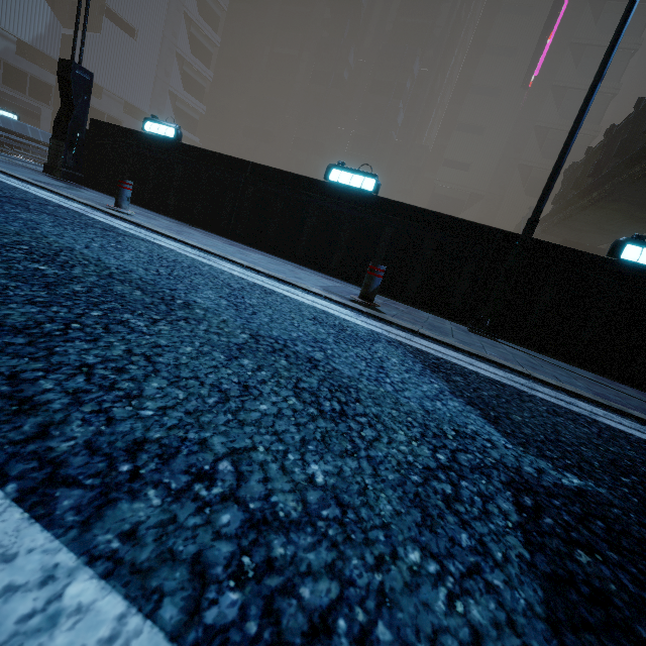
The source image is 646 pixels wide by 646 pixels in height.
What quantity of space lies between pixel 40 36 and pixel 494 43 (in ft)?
213

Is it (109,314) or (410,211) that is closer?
(109,314)

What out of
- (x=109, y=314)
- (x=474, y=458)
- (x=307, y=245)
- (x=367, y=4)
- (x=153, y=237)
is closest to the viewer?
(x=474, y=458)

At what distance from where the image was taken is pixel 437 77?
58.6m

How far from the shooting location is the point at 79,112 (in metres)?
8.95

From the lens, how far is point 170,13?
51.6 m

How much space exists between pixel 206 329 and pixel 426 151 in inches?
2801

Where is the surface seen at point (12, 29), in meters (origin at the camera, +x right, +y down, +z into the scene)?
(-35.73, -33.76, 37.19)

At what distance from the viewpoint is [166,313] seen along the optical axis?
175 centimetres

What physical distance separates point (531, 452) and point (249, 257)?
5.09 meters

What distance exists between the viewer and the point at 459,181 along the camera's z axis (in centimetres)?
5688

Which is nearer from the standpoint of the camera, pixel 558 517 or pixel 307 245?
pixel 558 517

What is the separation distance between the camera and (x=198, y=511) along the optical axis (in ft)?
2.25

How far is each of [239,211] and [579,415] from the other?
7864 mm

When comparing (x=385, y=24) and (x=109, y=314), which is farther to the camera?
(x=385, y=24)

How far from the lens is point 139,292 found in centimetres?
195

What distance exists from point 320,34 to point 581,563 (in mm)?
83798

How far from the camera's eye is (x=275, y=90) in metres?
66.2

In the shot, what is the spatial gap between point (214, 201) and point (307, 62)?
7385 cm

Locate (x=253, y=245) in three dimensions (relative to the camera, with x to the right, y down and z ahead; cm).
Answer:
(-175, -195, 816)

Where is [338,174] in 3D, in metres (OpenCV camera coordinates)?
(0.36, -3.39, 7.35)

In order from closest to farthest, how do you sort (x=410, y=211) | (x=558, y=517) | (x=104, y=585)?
(x=104, y=585) < (x=558, y=517) < (x=410, y=211)

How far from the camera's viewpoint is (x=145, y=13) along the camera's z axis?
48531mm
